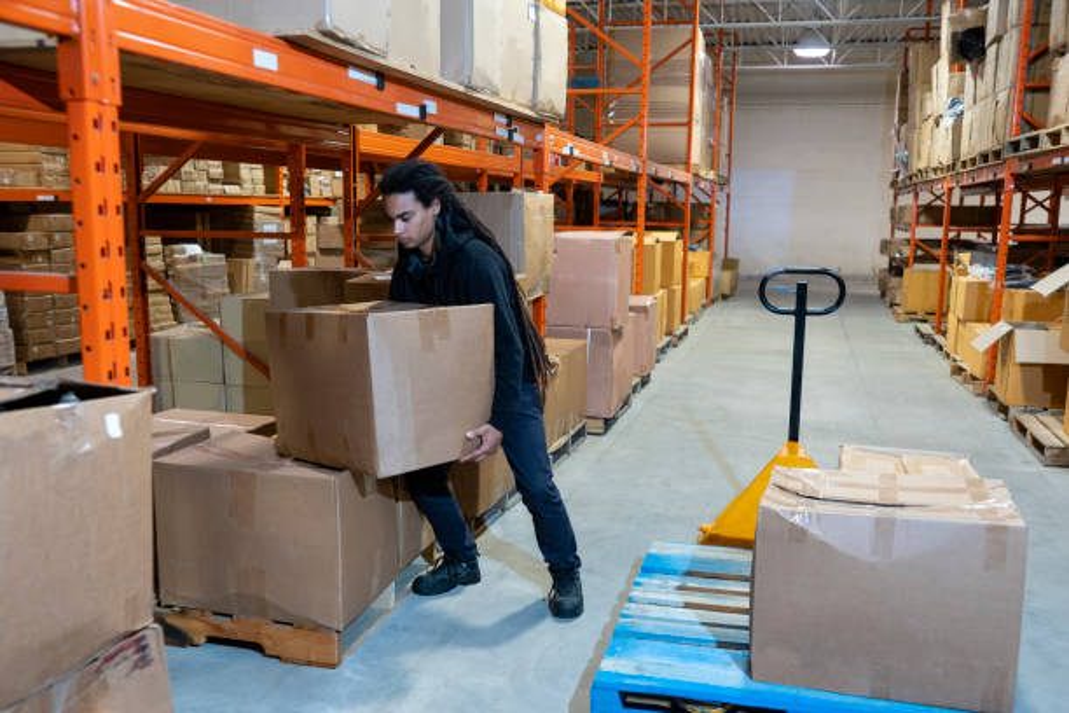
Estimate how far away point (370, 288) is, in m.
3.68
